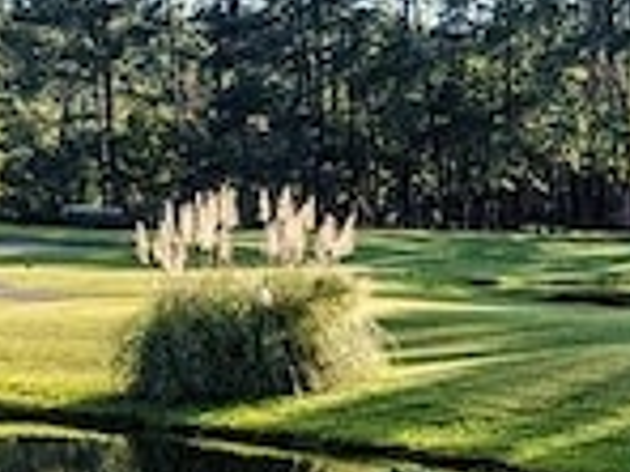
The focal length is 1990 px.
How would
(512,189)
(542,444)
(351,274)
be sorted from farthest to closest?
(512,189) → (351,274) → (542,444)

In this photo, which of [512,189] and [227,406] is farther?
[512,189]

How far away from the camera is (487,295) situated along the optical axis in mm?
37238

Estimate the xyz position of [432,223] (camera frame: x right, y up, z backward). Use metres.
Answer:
(4.60, 0.51, -79.95)

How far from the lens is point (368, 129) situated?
247ft

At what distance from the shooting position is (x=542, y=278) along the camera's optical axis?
46148 mm

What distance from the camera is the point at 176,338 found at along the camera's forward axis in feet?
70.1

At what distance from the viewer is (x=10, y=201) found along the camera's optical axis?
253ft

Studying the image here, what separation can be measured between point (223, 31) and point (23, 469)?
6199 cm

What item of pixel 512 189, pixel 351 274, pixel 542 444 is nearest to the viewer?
pixel 542 444

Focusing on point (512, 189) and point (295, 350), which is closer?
point (295, 350)

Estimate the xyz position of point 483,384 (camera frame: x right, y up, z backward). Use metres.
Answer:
(1.71, -1.53, -20.71)

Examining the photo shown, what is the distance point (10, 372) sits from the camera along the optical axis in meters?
23.8

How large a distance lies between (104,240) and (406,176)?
1832 cm

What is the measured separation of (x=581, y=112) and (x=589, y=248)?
16359mm

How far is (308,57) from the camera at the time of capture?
77957mm

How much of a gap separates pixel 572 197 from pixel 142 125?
16892 millimetres

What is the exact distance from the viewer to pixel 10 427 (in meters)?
20.9

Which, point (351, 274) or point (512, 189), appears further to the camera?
point (512, 189)

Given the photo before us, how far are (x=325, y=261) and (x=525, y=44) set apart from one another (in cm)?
5689

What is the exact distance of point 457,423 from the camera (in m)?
19.2

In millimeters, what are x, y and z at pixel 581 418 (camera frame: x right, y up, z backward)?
(2454, -1701, -18800)

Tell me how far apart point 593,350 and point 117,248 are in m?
35.7
